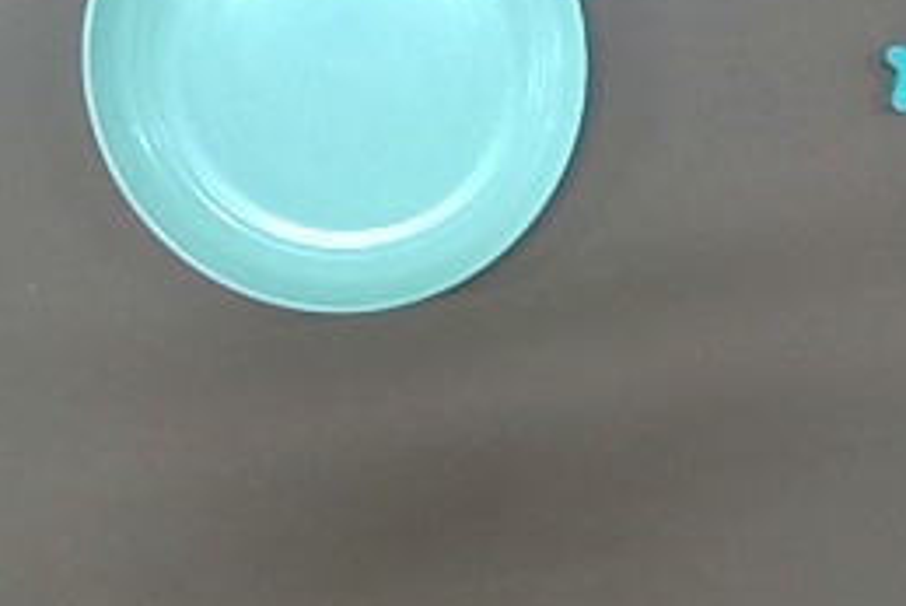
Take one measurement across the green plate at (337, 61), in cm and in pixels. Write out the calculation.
Real size ≈ 19.8 cm
Edge pixels: (82, 61), (585, 61)
Apparent size = 585 − 82 = 503 px
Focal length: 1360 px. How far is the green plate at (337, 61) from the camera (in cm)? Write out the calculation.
Distance = focal length × real size ÷ apparent size = 1360 × 19.8 ÷ 503 = 53.5 cm
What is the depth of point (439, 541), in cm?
59.1
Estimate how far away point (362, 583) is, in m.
0.594
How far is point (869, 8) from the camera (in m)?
0.556
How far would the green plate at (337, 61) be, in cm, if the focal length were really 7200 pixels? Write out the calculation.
Distance = focal length × real size ÷ apparent size = 7200 × 19.8 ÷ 503 = 283.4 cm
